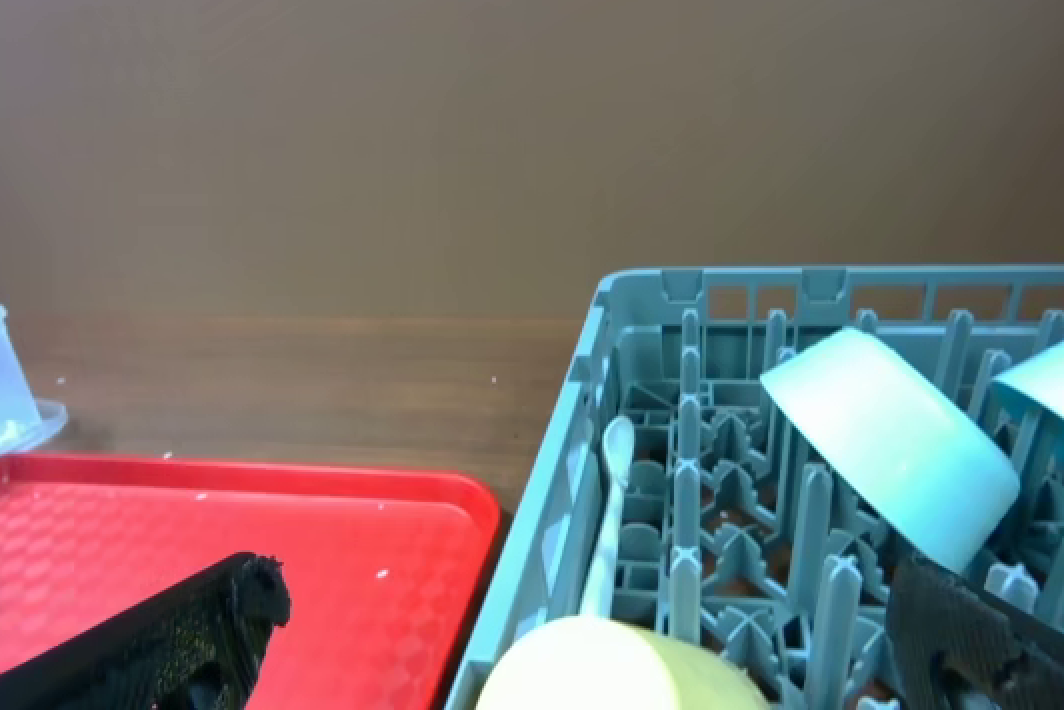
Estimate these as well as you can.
1. To pick up the cup at (899, 441), how wide is it across?
around 2.1 inches
2. The cup at (899, 441) is how far from the camera?
around 9.8 inches
